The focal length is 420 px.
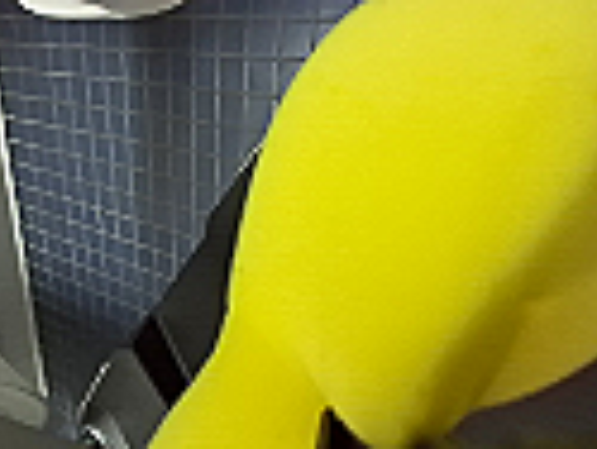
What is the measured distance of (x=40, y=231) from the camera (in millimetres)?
974

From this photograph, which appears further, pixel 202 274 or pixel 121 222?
pixel 121 222

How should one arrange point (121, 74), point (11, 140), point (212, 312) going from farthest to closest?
point (11, 140) > point (121, 74) > point (212, 312)

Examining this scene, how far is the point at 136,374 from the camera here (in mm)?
465

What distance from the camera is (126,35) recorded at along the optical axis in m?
0.694

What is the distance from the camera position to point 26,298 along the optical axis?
108.3cm

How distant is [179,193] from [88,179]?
24.2 centimetres

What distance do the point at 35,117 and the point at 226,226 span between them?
2.476 feet

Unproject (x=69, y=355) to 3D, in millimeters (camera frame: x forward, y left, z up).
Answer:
(1073, 597, -343)

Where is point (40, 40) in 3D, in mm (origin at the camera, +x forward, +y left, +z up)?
(799, 498, 355)

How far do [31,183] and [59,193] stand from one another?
0.101m

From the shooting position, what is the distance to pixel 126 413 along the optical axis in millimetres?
493

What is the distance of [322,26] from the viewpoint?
1.767ft

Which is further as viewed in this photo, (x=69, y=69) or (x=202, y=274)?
(x=69, y=69)

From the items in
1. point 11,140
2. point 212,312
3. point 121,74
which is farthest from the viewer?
point 11,140

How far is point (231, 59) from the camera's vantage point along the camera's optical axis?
2.012ft

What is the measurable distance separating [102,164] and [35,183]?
9.71 inches

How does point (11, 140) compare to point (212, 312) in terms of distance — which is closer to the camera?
point (212, 312)

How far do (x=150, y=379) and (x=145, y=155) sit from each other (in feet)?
1.404

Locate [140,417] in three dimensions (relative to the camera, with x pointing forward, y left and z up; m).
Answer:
(0.481, 0.184, -0.226)

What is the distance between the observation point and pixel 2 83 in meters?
0.891

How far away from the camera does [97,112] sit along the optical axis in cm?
77.5

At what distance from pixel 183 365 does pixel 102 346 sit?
621 mm
